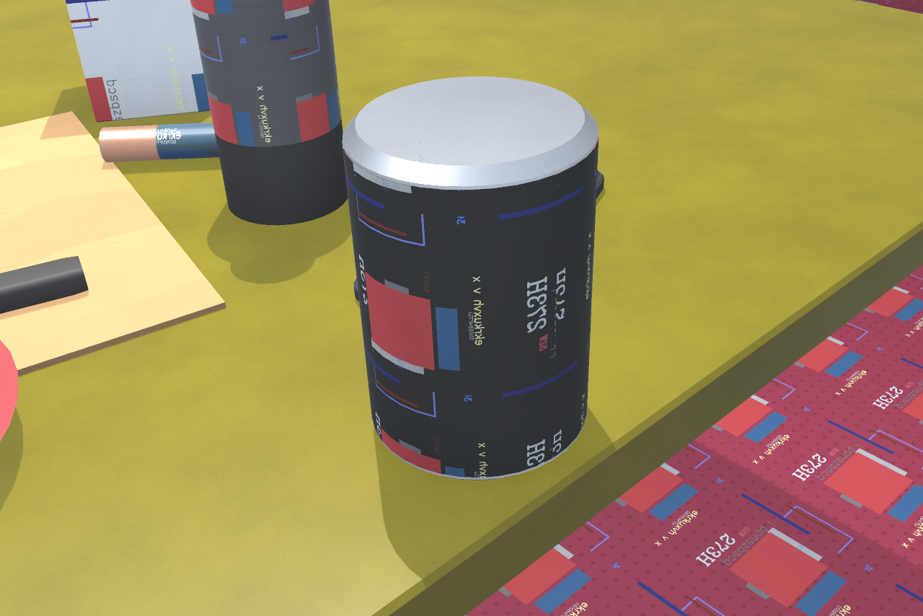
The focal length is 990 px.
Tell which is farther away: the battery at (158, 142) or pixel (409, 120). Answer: The battery at (158, 142)
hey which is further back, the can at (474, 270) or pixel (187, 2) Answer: Pixel (187, 2)
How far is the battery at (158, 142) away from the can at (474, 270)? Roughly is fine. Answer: 12 inches
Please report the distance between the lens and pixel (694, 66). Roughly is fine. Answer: 25 inches
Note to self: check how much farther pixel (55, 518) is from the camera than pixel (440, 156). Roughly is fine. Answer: 2 inches
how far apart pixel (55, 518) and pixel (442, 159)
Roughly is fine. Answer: 7 inches
